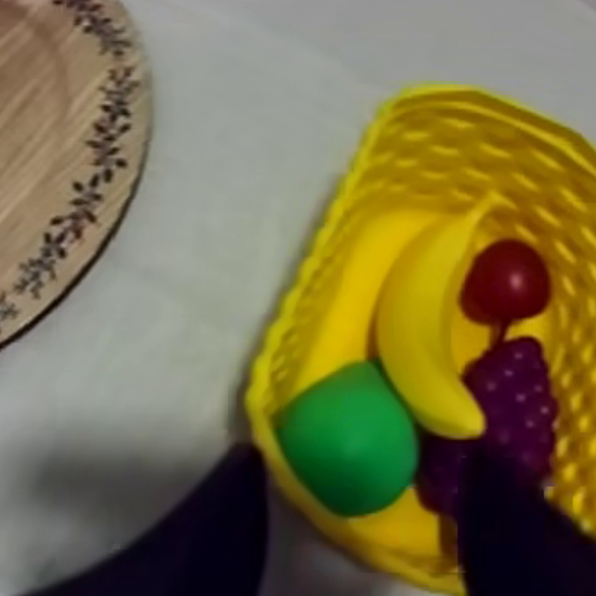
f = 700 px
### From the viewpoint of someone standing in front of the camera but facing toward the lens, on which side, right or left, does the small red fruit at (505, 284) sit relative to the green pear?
Left

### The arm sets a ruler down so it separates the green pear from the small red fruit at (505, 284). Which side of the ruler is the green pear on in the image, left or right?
Left

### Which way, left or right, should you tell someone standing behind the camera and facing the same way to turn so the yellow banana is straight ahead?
Right

